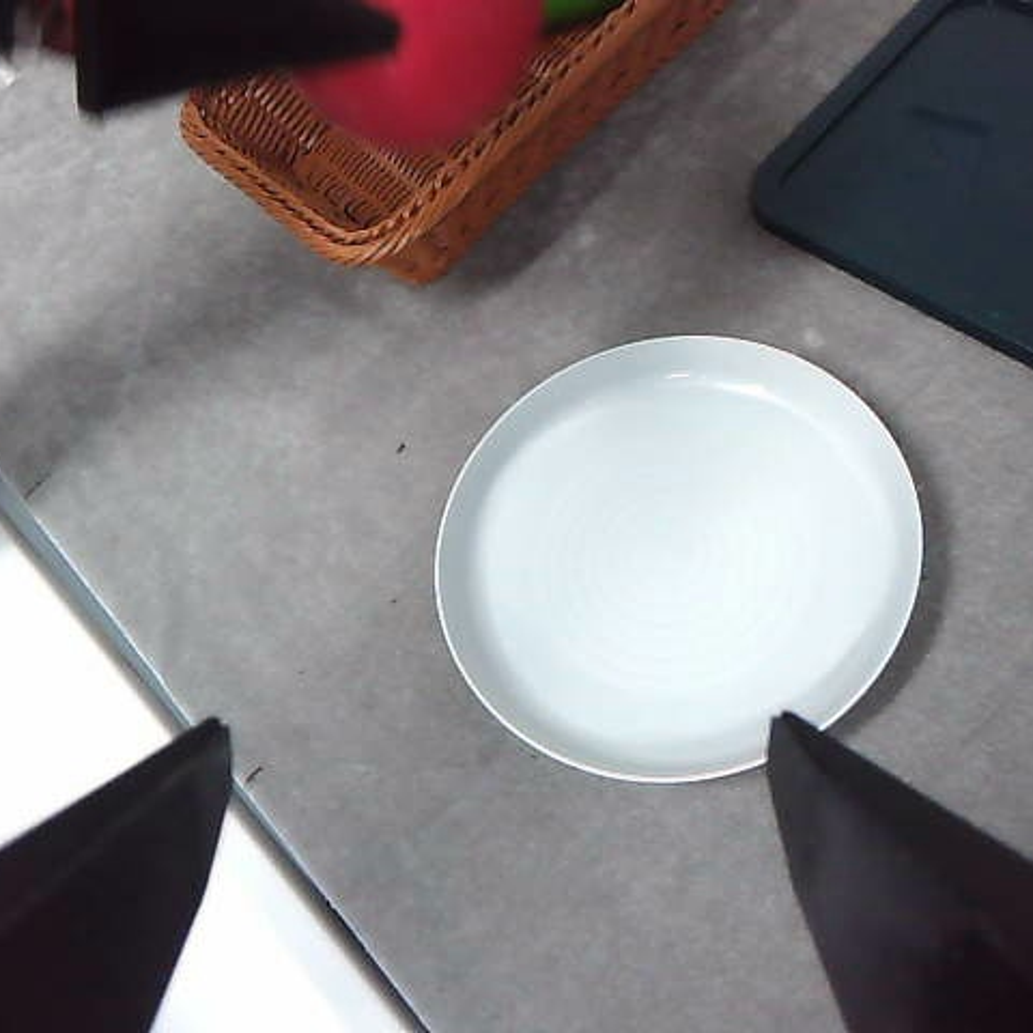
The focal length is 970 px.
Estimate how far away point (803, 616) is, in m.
0.358
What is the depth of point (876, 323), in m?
0.403
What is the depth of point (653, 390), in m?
0.419
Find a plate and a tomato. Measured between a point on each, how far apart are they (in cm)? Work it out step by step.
Plate: pixel (681, 556), depth ≈ 38.4 cm
Tomato: pixel (442, 65), depth ≈ 28.5 cm
Offset across the image ≈ 17.3 cm
Depth offset = 38.4 - 28.5 = 9.9 cm
Distance = √(offset across the image² + depth offset²) = √(17.3² + 9.9²) = 19.9 cm
